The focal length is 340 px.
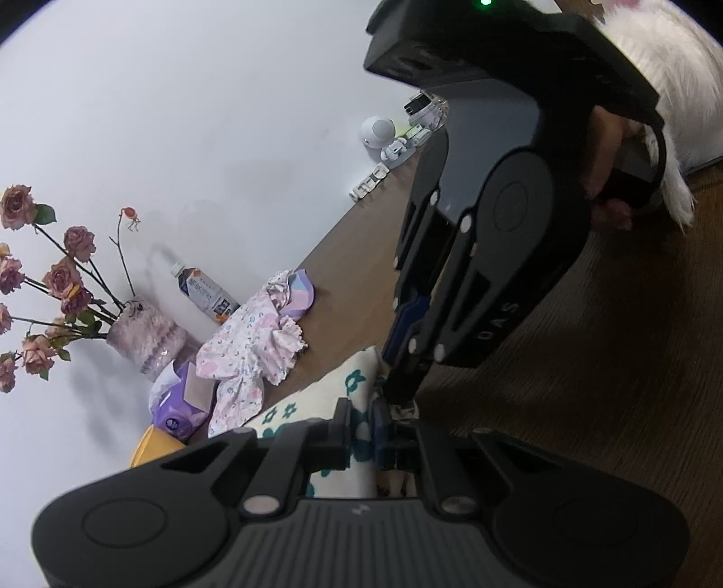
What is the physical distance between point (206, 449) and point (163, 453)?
17.90 inches

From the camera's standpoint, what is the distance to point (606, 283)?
0.488ft

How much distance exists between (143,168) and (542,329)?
0.803 meters

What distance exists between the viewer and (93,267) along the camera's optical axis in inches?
18.92

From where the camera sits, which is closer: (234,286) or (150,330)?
(150,330)

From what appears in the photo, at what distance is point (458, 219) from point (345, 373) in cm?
9.7

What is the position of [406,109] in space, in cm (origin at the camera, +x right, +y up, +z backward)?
(11.8, 57.9, -75.1)

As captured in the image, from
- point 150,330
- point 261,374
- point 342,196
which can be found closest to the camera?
point 261,374

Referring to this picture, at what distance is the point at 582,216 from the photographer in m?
0.078

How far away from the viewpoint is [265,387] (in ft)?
1.315

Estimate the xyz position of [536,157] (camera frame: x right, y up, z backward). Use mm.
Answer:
(52, 51, -81)

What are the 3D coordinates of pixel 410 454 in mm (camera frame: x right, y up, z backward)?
(16, -41, -102)

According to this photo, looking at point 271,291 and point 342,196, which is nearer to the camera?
point 271,291

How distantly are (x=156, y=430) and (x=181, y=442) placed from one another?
0.299 ft

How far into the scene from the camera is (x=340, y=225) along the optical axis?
0.720m

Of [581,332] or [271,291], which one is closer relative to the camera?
[581,332]

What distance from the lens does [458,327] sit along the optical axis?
12.4 cm

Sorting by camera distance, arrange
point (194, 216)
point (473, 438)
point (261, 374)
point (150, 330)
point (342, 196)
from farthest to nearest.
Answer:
point (342, 196), point (194, 216), point (150, 330), point (261, 374), point (473, 438)

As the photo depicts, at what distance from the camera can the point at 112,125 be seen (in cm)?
50.5

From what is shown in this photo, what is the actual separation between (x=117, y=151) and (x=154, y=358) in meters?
0.488

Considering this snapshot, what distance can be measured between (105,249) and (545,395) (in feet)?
2.736

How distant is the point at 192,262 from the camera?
2.214ft

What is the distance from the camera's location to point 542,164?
0.078 m
